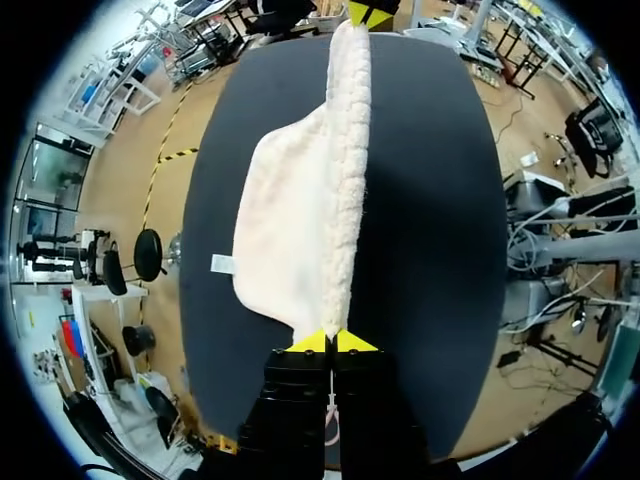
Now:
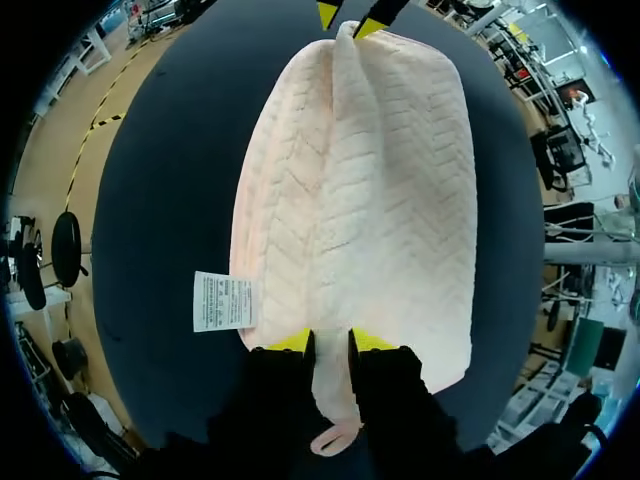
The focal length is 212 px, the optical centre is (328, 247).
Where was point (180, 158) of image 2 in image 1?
[216, 211]
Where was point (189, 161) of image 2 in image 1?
[220, 213]
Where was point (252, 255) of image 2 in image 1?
[239, 248]
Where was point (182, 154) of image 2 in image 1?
[217, 210]
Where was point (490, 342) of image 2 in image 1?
[402, 320]
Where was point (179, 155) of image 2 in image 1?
[216, 210]
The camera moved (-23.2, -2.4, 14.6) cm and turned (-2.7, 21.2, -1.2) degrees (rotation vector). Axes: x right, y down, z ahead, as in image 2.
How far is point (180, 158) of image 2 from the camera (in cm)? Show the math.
In image 1: (216, 211)
Lens distortion: too large to triangulate
Depth ≈ 12.8 cm
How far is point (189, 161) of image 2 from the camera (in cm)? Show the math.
In image 1: (220, 213)
Lens distortion: too large to triangulate
Depth ≈ 13.0 cm
